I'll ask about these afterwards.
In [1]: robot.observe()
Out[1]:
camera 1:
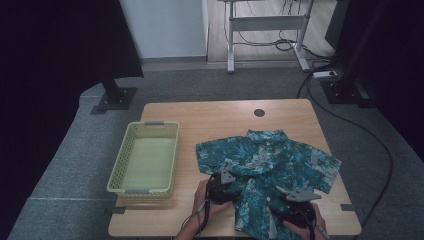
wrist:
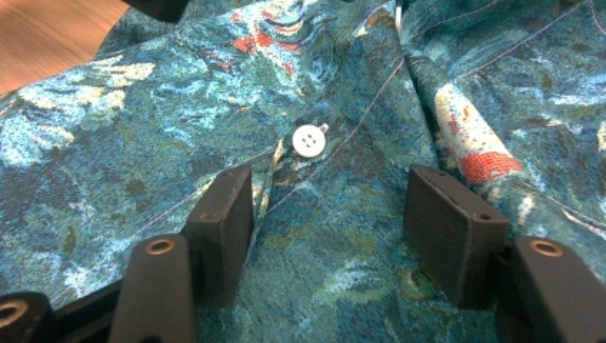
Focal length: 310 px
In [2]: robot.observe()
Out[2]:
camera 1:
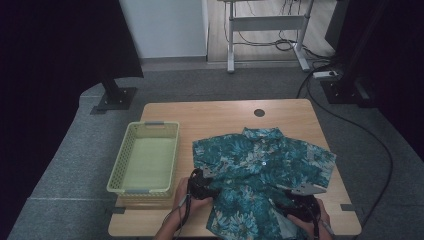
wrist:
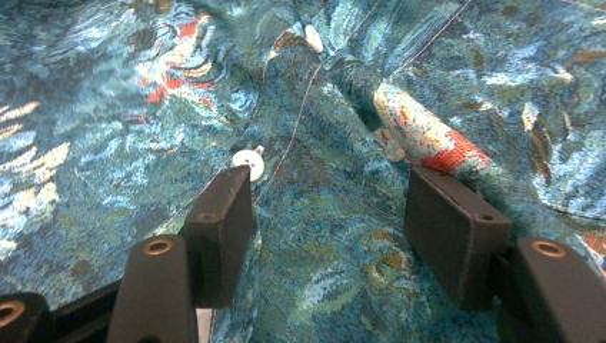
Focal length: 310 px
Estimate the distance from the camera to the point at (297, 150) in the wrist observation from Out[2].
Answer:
12.4 cm
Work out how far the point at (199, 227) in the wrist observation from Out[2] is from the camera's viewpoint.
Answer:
7.0 cm
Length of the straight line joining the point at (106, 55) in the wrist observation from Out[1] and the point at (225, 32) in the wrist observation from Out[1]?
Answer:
6.2 cm
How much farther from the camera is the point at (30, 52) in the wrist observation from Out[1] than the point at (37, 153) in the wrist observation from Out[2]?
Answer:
4.0 cm
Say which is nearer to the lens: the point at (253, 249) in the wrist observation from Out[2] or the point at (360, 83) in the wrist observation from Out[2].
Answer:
the point at (253, 249) in the wrist observation from Out[2]
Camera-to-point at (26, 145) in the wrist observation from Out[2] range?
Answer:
13.7 cm
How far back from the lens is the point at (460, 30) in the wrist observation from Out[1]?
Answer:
15.1 cm
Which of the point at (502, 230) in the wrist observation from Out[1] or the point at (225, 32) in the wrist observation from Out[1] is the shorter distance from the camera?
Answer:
the point at (502, 230) in the wrist observation from Out[1]
